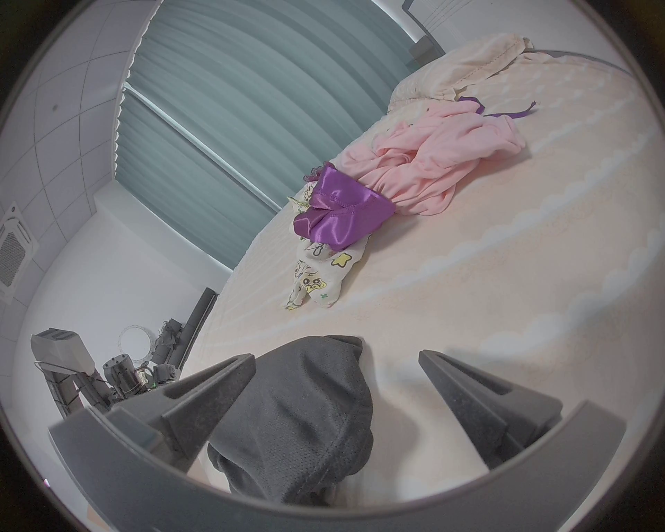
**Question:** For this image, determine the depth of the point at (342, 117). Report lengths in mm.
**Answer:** Approximately 1091 mm

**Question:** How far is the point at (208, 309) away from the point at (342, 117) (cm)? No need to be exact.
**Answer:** Approximately 271 cm

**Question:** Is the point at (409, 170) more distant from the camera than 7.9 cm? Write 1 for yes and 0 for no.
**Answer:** 1

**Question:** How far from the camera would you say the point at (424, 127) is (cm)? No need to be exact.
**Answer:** Approximately 17 cm

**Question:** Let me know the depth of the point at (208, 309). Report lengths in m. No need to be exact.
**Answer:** Approximately 2.18 m

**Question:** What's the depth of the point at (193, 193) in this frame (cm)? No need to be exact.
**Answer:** Approximately 167 cm

